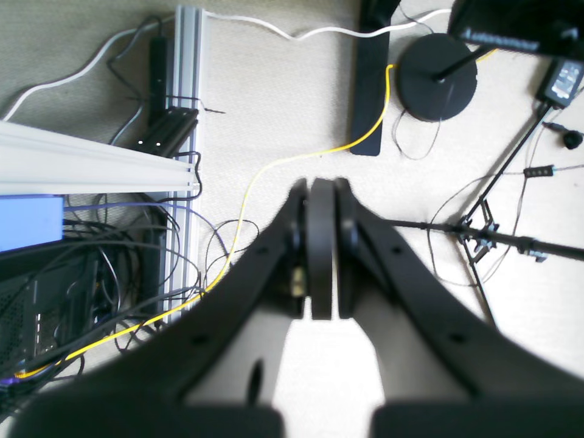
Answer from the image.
camera range to the surface at (546, 160)	34 inches.
the surface at (342, 173) z distance from camera	34 inches.
the surface at (395, 209) range from camera	34 inches.
further back: the surface at (112, 112) or the surface at (1, 268)	The surface at (112, 112).
the surface at (86, 197) range from camera	33 inches.
viewer distance to the surface at (313, 90)	33 inches.
